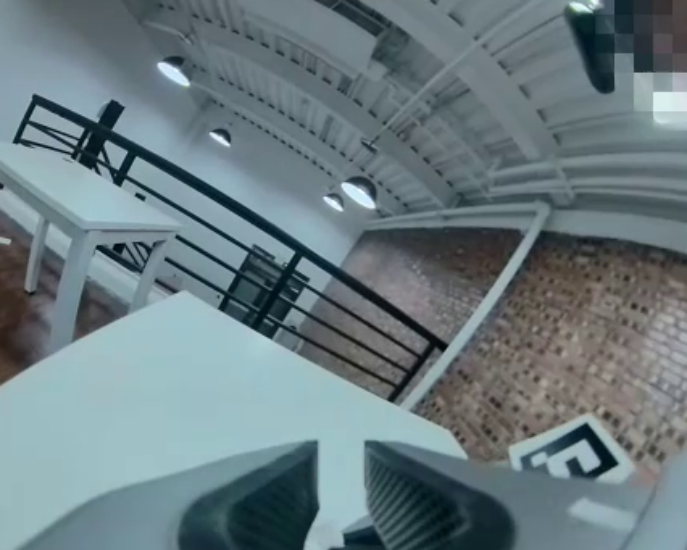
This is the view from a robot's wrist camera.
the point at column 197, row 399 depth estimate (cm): 22.6
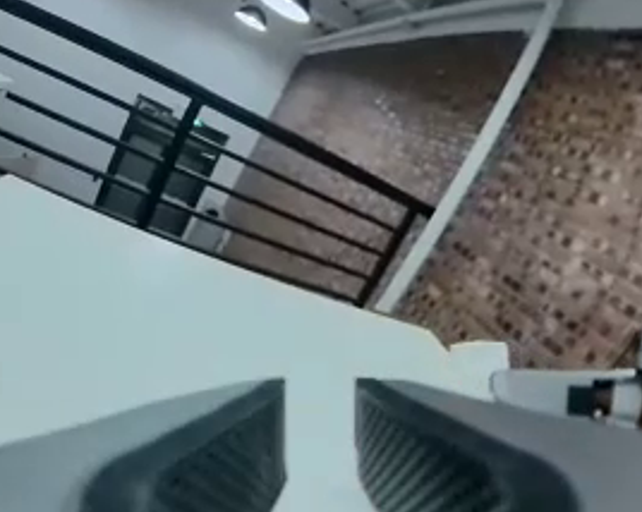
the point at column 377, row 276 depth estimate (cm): 218.7
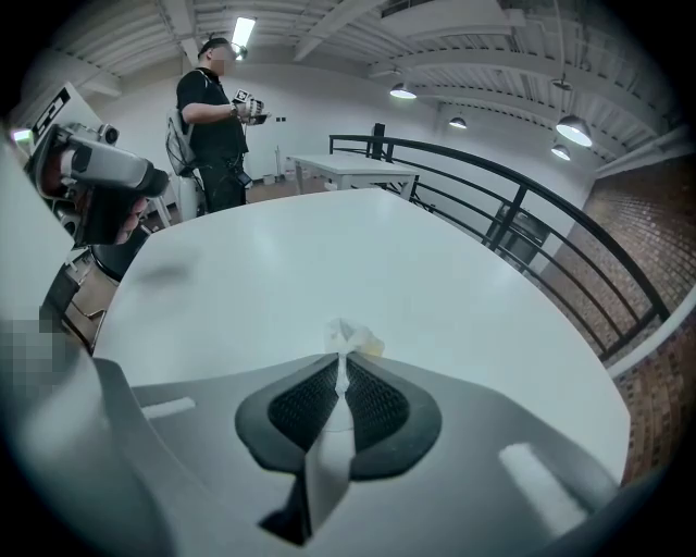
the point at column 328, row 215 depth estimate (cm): 28.4
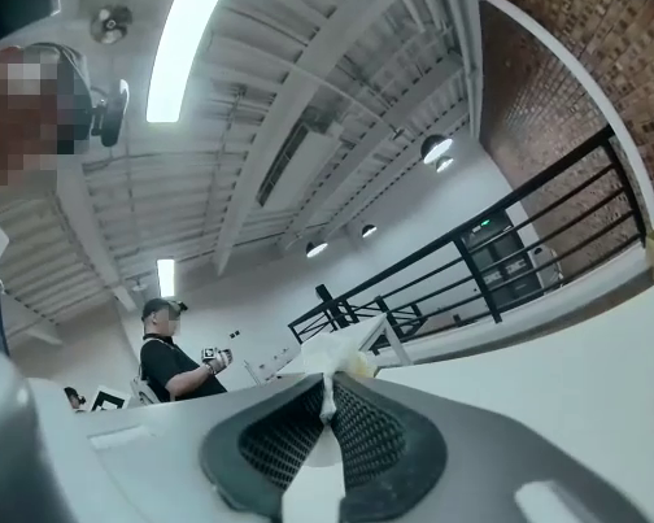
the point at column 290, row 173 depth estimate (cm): 234.0
